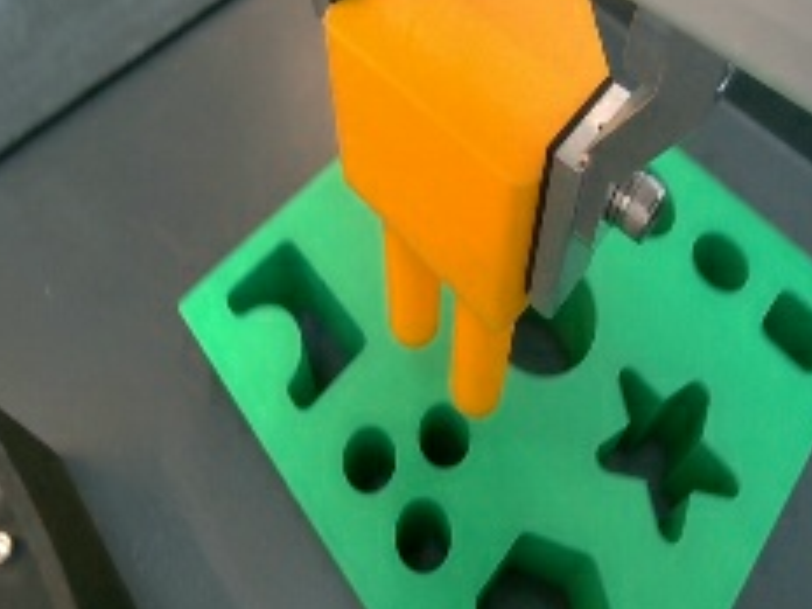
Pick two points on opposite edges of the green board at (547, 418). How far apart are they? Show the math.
Physical size: about 23.9 cm
Edges: (336, 554), (802, 256)
Size in pixels = sqrt((802 - 336)^2 + (554 - 256)^2) = 553 px
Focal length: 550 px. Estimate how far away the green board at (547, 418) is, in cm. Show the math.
Depth = focal length * physical size / size in pixels = 550 * 23.9 / 553 = 23.8 cm
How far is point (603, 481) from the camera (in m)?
0.219
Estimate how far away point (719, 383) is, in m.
0.235
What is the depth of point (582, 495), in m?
0.216
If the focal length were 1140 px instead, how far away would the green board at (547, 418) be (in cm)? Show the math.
Depth = focal length * physical size / size in pixels = 1140 * 23.9 / 553 = 49.3 cm
